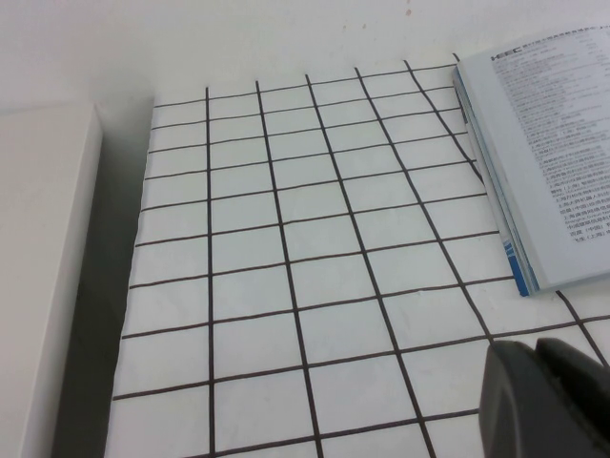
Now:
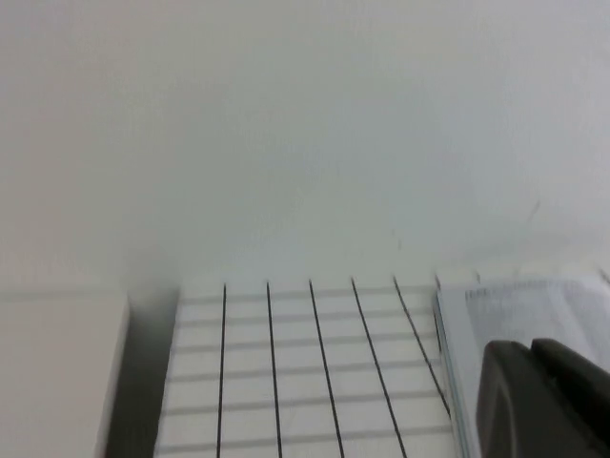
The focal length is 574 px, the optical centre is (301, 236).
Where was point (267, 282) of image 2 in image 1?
[256, 81]
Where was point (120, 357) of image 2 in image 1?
[92, 169]
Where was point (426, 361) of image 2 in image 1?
[449, 133]
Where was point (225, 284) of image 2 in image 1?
[207, 87]
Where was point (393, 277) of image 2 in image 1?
[404, 60]
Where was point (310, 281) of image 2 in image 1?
[306, 76]
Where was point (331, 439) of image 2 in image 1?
[341, 215]
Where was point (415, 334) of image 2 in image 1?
[434, 111]
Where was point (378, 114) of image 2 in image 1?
out of view
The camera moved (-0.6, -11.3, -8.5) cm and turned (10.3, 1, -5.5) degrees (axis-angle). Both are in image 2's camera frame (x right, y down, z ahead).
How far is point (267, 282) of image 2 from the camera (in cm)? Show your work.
Same point in image 1: (256, 81)
Lens distortion: small
With the camera's turn undone = (256, 81) rotated by (-10.3, -1, 5.5) degrees = (257, 183)
Parallax in y = 183 - 282 = -99 px
Pixels from centre = 183 - 236 = -53 px
Depth = (focal length * move down - pixels from centre * move ahead) / parallax = (574 * (-11.3) - (-53) * (-8.5)) / (-99) = (-6486.2 - 450.5) / (-99) = -6936.7 / (-99) = 70.1 cm
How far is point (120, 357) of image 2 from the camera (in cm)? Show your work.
Same point in image 1: (92, 169)
Lens distortion: small
With the camera's turn undone = (92, 169) rotated by (-10.3, -1, 5.5) degrees = (85, 252)
Parallax in y = 252 - 357 = -105 px
Pixels from centre = 252 - 236 = 16 px
Depth = (focal length * move down - pixels from centre * move ahead) / parallax = (574 * (-11.3) - 16 * (-8.5)) / (-105) = (-6486.2 - (-136)) / (-105) = -6350.2 / (-105) = 60.5 cm
